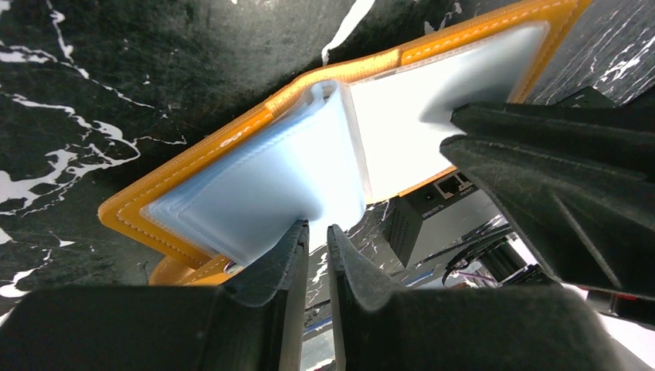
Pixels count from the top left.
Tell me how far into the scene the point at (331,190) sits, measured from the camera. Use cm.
14.0 cm
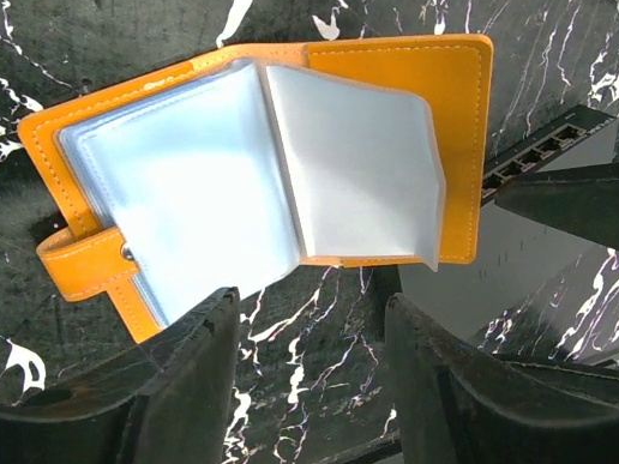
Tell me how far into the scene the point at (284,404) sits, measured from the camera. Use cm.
30.0 cm
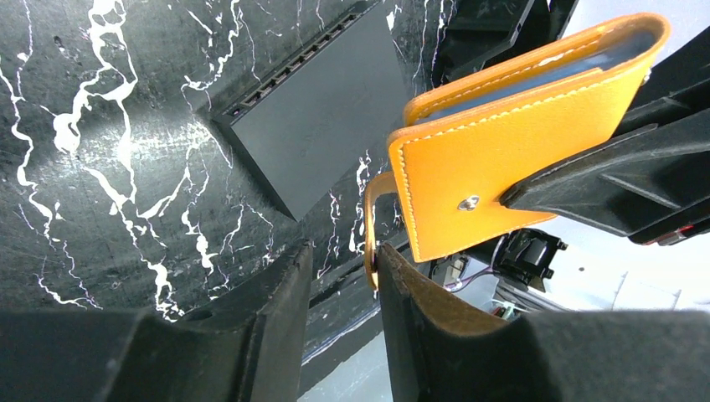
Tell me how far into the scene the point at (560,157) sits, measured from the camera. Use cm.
13.0 cm
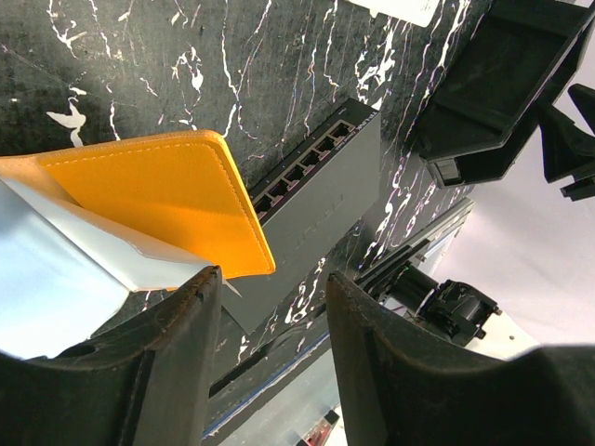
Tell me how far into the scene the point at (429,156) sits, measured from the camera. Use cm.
37.2 cm
